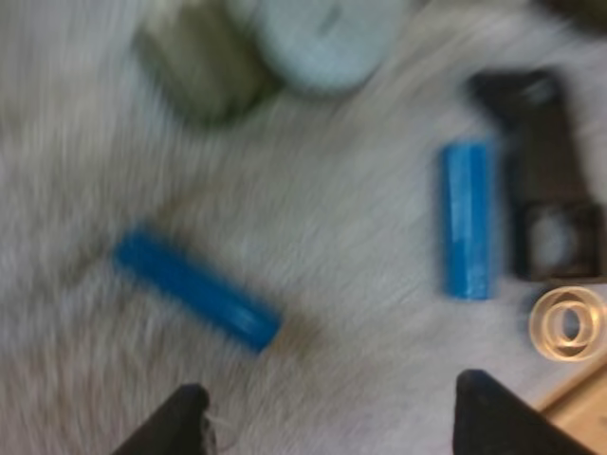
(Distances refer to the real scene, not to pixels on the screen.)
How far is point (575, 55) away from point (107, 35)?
188 millimetres

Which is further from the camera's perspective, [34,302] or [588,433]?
[588,433]

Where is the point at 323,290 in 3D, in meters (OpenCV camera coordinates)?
(0.003, 0.020, 0.225)

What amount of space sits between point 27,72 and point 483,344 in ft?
0.664

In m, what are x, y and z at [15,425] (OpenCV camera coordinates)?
(-0.107, 0.067, 0.207)

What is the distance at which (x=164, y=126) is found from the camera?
8.57 inches

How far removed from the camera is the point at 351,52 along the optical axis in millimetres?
202

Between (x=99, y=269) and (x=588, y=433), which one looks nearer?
(x=99, y=269)

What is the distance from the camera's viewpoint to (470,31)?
0.780ft

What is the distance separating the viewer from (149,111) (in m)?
0.217

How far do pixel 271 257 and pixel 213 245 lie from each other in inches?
0.88

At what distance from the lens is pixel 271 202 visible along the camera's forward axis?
0.223 metres

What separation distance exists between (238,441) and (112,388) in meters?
0.051

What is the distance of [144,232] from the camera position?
0.212 metres

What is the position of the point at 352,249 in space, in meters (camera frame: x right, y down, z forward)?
(0.014, 0.005, 0.227)

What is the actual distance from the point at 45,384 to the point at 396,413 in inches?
5.18

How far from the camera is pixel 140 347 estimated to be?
214 millimetres

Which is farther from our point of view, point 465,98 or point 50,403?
point 465,98

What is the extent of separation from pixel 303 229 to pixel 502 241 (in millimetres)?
82

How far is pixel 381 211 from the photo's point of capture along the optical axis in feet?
0.754

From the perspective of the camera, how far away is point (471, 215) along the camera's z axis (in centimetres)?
22.3
